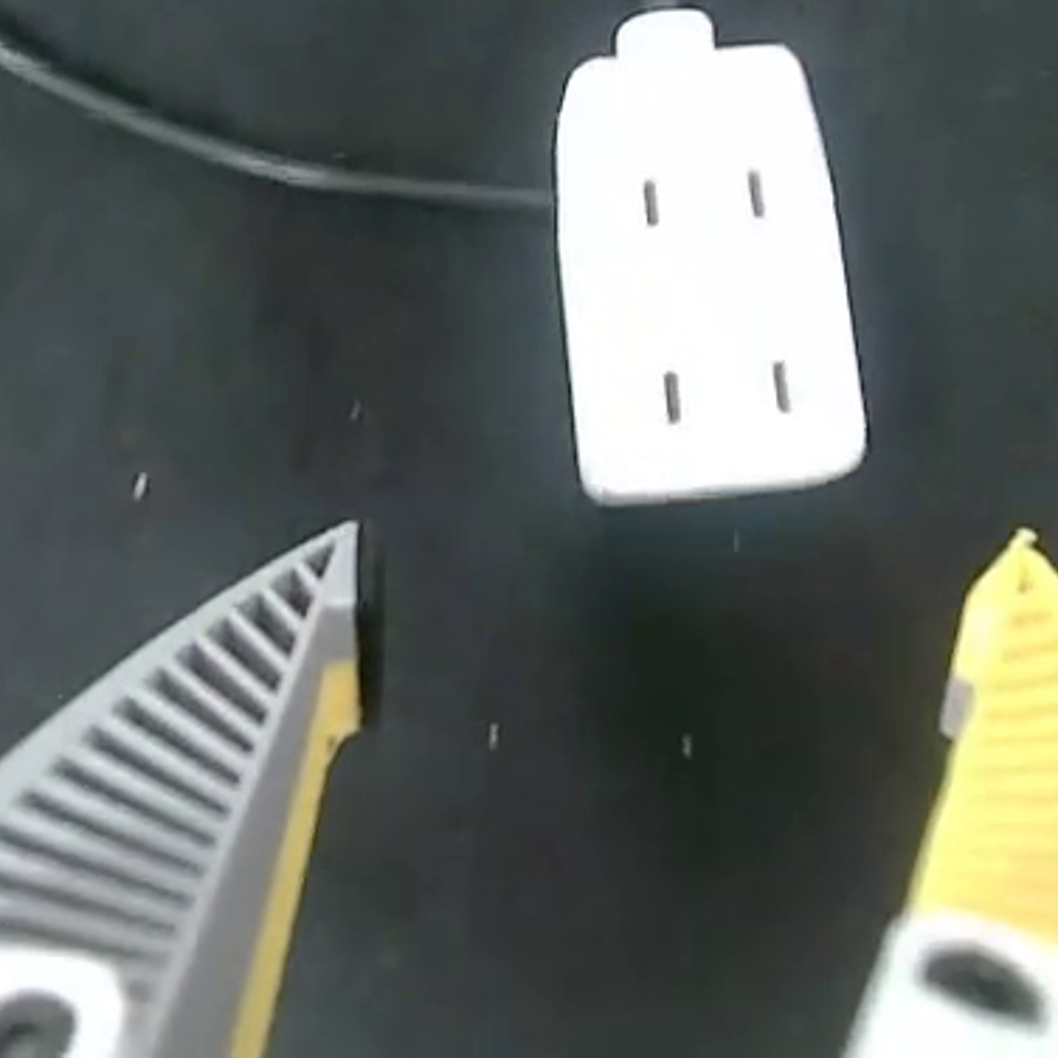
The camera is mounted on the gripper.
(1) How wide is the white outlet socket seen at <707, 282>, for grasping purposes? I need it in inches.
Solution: 1.2 in
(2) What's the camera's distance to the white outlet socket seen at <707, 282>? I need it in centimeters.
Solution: 14.4 cm
